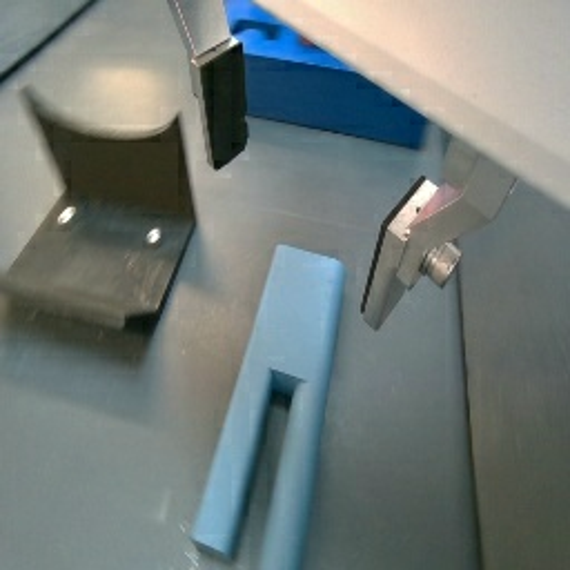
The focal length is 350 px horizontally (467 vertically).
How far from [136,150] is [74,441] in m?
0.15

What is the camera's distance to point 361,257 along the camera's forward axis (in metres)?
0.27

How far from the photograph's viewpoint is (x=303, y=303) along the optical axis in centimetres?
22.6

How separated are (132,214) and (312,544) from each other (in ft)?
0.74

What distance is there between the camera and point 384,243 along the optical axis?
0.369 feet

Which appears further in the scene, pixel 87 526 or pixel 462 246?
pixel 462 246

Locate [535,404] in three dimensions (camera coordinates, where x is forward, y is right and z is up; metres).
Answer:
(0.180, 0.134, -0.047)

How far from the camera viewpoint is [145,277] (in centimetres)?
25.2

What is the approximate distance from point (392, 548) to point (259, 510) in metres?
0.07

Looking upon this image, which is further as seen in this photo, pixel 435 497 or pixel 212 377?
pixel 212 377

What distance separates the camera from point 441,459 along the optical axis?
19.8 cm

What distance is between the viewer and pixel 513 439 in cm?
18.1

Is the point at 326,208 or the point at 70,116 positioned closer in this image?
the point at 326,208

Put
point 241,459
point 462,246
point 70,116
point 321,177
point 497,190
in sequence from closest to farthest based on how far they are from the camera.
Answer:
1. point 497,190
2. point 241,459
3. point 462,246
4. point 321,177
5. point 70,116

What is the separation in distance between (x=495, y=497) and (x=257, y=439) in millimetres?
124

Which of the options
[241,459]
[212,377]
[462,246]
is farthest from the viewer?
[462,246]

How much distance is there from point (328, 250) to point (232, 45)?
15.7 centimetres

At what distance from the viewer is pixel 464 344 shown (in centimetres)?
23.5

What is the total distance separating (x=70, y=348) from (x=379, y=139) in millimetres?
302

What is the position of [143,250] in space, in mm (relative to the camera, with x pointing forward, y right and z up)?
(264, -103, 20)

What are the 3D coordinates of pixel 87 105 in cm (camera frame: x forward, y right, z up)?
(37.6, -20.8, 14.7)

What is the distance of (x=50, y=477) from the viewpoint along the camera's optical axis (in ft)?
0.63

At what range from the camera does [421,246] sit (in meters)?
0.10
